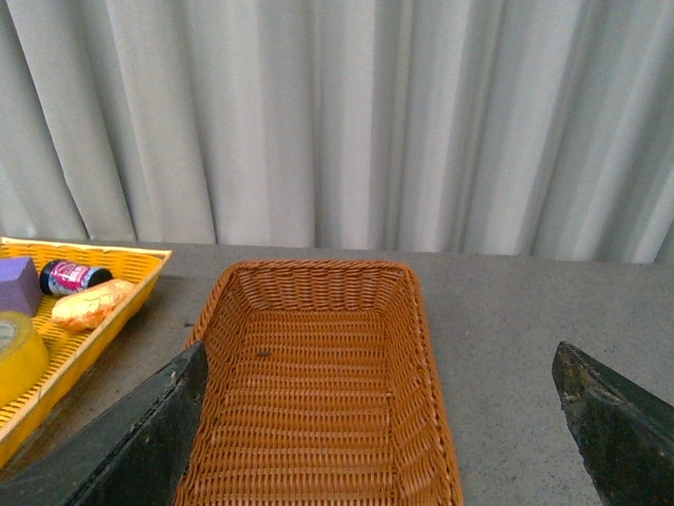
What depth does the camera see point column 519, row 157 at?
Approximately 62.5 cm

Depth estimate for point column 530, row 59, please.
Approximately 56.1 cm

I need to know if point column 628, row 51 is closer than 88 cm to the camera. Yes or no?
Yes

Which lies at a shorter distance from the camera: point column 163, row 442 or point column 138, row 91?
Point column 163, row 442

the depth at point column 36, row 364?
Approximately 44.0 cm

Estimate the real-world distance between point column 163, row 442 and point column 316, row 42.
Approximately 60.0 cm

